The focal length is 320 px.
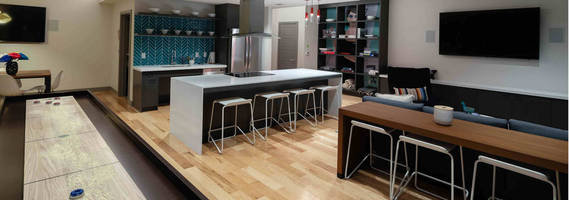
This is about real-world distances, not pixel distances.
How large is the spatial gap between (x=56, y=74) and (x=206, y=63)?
308 cm

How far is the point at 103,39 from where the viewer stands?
23.4 feet

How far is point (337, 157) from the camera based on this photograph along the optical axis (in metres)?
3.62

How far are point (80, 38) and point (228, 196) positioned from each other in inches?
239

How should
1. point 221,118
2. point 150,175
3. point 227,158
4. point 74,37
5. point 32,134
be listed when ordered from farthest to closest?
1. point 74,37
2. point 221,118
3. point 227,158
4. point 32,134
5. point 150,175

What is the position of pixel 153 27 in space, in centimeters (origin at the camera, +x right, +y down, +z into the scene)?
(-253, -139, 625)

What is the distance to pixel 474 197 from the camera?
8.75 ft

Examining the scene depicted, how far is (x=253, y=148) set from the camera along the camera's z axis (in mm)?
3887

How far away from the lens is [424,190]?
2803 mm

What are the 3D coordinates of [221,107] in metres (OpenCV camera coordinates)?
(-0.82, 0.10, 4.18)

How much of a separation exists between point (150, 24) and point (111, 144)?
5035 mm

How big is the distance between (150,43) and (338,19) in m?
4.08

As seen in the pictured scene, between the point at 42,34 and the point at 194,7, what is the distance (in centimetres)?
302

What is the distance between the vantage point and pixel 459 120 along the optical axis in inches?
103

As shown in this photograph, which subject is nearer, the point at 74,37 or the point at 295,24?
the point at 74,37

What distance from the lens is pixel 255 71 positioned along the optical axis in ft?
21.2

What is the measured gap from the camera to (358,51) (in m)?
7.32

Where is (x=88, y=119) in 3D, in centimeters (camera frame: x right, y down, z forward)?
(-134, 13, 221)

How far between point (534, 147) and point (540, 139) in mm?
236

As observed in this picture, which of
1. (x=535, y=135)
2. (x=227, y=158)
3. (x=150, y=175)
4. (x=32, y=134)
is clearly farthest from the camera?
(x=227, y=158)

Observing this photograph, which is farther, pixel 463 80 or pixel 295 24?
pixel 295 24

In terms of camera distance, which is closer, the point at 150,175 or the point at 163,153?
the point at 150,175

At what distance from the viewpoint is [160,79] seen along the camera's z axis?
6414 mm
